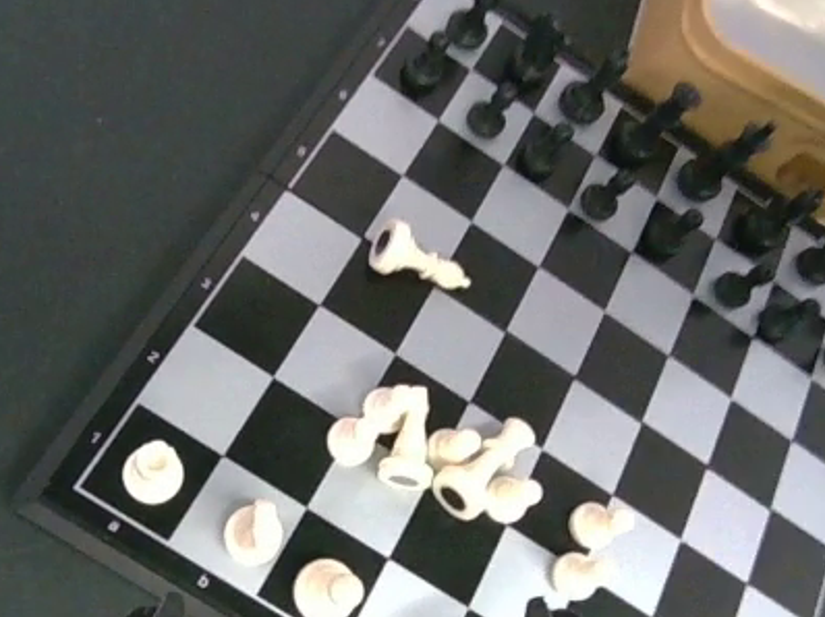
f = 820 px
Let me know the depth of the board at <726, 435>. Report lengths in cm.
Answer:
31.5
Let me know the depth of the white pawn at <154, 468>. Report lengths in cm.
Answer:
24.5
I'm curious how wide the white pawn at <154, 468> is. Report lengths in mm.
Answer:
19
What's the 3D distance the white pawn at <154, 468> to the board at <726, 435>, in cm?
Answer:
21.7
